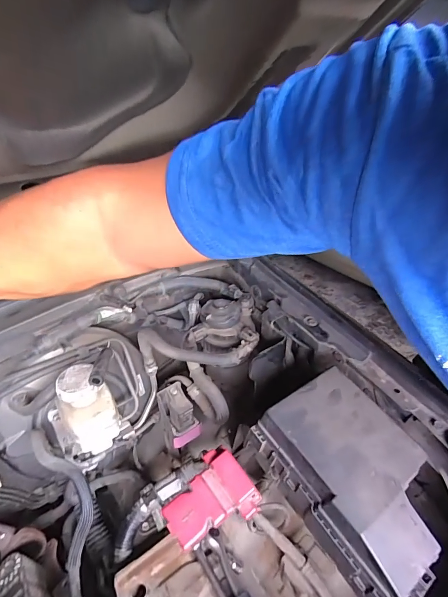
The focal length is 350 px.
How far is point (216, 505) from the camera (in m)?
0.380
